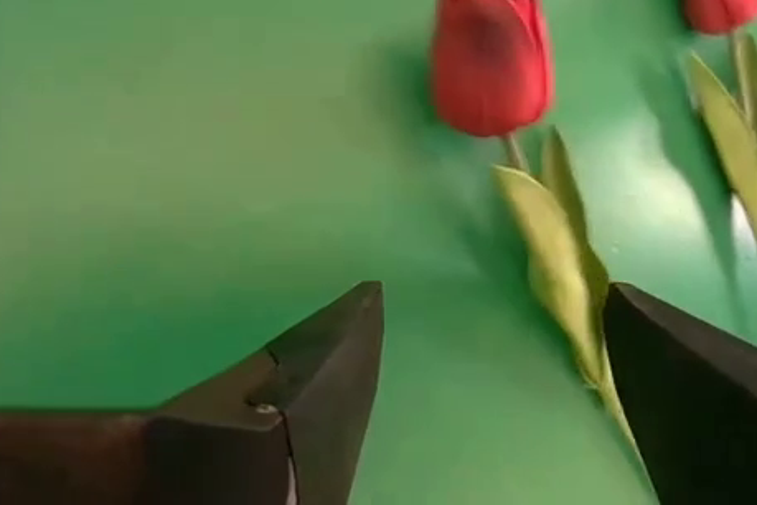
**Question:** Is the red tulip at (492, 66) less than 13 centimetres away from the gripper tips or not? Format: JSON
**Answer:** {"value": true}

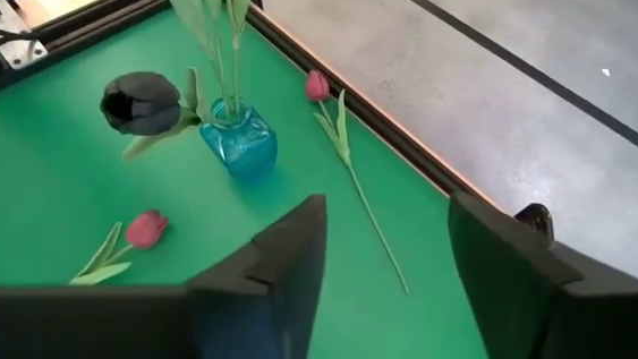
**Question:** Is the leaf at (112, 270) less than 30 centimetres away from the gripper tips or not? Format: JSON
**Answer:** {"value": false}

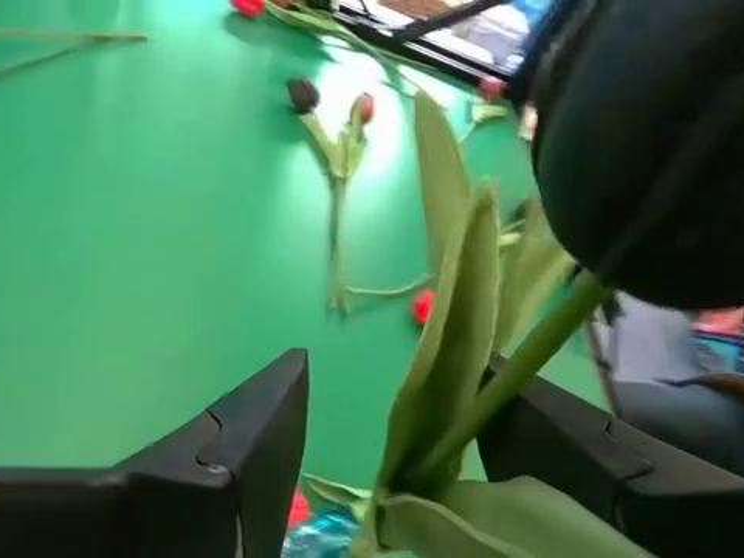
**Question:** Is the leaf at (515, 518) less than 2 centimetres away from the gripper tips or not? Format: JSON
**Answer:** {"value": false}

